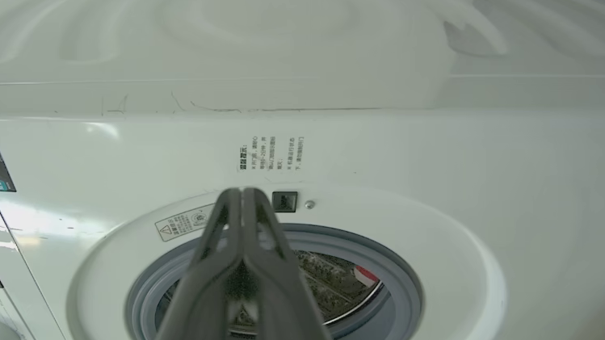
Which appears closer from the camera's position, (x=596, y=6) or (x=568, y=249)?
(x=568, y=249)

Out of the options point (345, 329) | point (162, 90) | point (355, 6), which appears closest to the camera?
point (162, 90)

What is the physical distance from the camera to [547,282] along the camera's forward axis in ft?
1.47

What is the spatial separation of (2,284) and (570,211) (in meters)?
0.55

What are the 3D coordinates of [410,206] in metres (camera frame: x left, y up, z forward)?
(-0.095, -0.033, 0.379)

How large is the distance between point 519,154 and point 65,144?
346 millimetres

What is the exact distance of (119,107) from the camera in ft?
0.90

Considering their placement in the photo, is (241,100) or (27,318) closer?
(241,100)

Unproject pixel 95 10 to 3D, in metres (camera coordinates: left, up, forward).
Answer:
(0.258, 0.202, 0.469)

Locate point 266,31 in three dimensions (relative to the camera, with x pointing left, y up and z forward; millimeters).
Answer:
(39, 149, 431)

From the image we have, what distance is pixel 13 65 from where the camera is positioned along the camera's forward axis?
1.037ft

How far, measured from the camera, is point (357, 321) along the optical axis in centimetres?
61.0

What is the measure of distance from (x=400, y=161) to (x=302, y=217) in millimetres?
104

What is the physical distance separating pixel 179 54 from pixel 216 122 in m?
0.12

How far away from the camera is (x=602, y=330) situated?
53.2cm

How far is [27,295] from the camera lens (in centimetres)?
37.4

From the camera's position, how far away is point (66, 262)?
34.7 centimetres

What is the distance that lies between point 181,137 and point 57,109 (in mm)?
91

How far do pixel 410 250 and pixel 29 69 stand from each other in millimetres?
396

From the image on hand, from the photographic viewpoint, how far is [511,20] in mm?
512

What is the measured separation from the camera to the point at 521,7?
0.57 metres

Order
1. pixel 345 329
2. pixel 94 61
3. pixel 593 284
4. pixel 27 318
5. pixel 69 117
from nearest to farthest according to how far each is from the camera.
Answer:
pixel 69 117, pixel 94 61, pixel 27 318, pixel 593 284, pixel 345 329

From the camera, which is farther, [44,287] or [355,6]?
[355,6]
